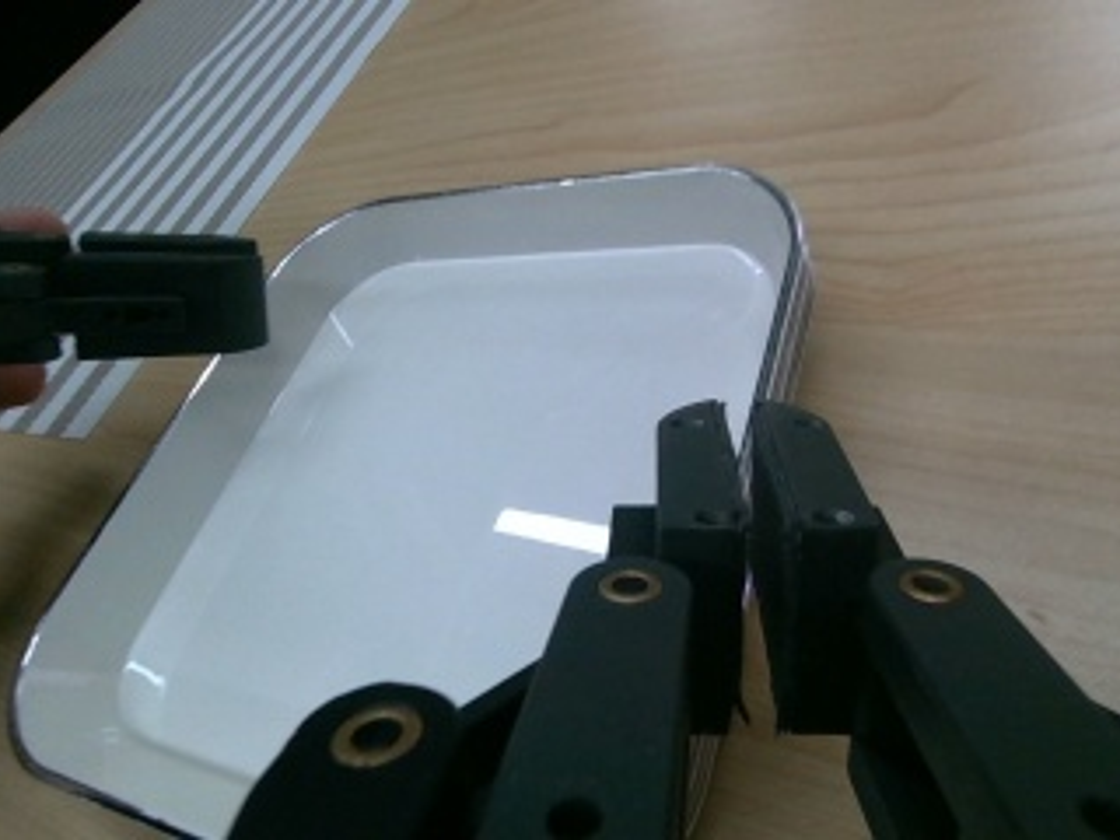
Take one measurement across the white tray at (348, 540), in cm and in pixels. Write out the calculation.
Physical span ~ 18.1 cm
Edge pixels: (89, 797), (684, 170)
Span in pixels = sqrt((684 - 89)**2 + (797 - 170)**2) = 864 px
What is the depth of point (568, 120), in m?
0.263
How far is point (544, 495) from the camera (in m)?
0.170
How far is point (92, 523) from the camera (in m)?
0.233
